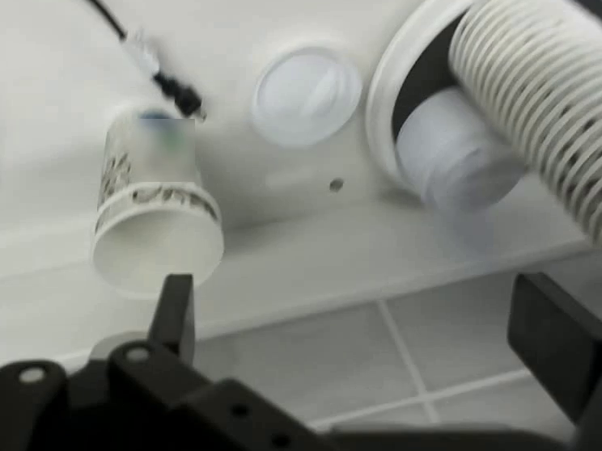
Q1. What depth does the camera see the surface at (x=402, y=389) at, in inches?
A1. about 18.7 inches

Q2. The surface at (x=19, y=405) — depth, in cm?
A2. about 9.6 centimeters

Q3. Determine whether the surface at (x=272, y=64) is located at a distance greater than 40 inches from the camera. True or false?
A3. false

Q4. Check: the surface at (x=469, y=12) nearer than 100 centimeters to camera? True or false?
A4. true

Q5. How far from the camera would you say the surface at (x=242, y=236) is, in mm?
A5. about 568 millimeters

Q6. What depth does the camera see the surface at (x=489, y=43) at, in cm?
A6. about 42.8 centimeters

